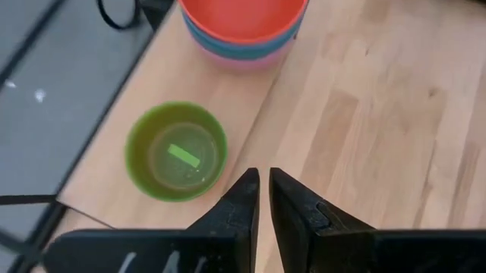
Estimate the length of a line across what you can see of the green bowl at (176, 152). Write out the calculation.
Real size: about 11.8 cm
Opposite edges: (124, 151), (225, 151)
Size in the image = 225 - 124 = 101 px
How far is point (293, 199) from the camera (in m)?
0.074
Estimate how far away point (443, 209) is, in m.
0.380
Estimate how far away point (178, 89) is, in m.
0.368
